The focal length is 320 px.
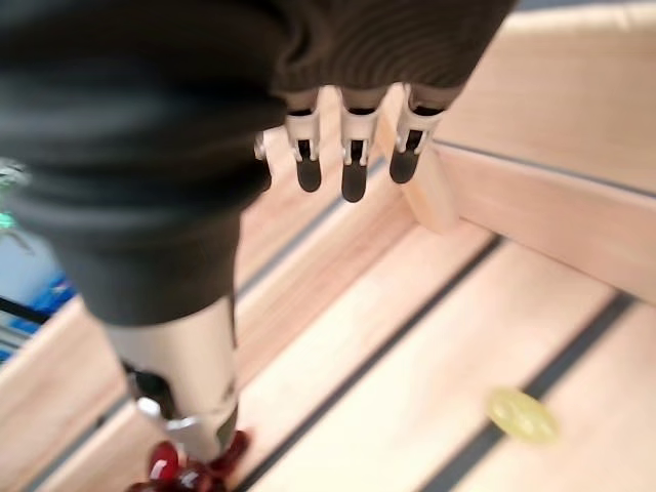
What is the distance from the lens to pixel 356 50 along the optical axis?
0.06m

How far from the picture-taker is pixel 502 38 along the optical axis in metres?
0.13

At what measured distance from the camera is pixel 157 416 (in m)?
0.09

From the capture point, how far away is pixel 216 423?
9.7cm

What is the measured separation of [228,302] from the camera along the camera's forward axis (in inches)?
3.08

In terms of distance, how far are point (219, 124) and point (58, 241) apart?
1.35 inches

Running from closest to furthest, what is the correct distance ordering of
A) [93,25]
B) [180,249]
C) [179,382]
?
[93,25]
[180,249]
[179,382]

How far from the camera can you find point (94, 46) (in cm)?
3.8

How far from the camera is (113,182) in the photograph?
0.166 feet

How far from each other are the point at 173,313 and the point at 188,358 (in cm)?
1.5

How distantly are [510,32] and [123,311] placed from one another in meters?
0.17

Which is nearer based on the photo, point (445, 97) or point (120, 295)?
point (120, 295)

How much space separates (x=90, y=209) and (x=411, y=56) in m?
0.06

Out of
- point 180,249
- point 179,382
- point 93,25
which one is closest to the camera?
point 93,25

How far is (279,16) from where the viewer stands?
4.6cm

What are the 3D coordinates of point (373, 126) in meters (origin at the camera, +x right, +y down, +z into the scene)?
(0.025, -0.054, 0.131)

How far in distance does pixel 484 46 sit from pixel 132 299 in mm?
85

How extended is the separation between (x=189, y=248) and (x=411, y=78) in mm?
56

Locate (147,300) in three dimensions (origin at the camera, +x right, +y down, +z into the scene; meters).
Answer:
(-0.033, 0.008, 0.064)

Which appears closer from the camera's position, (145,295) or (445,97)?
(145,295)

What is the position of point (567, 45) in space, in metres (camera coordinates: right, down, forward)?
(0.092, -0.078, 0.115)

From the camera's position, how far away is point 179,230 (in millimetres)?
57

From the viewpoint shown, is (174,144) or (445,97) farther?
(445,97)
